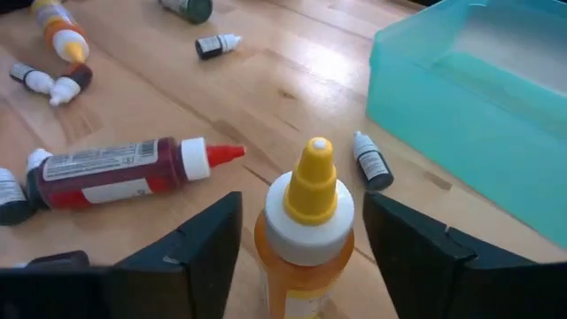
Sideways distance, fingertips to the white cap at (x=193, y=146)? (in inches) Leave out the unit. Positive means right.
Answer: -2.7
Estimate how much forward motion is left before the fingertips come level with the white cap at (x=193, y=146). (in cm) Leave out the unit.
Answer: 8.4
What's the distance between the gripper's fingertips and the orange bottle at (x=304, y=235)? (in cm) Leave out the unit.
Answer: 2.9
